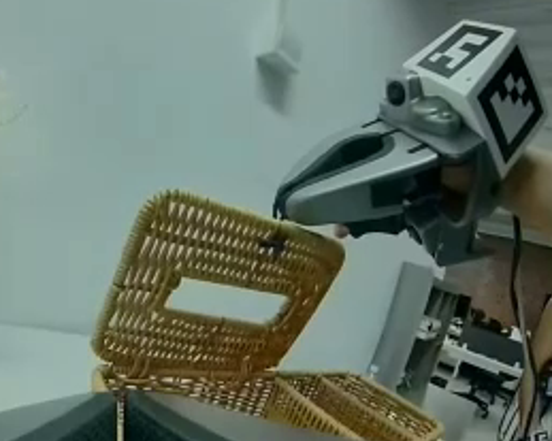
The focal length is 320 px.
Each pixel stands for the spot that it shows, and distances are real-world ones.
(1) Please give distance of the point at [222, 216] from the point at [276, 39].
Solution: 555 millimetres.
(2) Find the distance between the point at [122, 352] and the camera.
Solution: 184 millimetres.
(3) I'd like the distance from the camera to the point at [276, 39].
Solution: 618 millimetres.
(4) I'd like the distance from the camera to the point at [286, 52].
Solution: 642 millimetres.
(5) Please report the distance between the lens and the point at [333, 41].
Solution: 874 millimetres.
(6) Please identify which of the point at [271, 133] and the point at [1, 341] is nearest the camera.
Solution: The point at [1, 341].
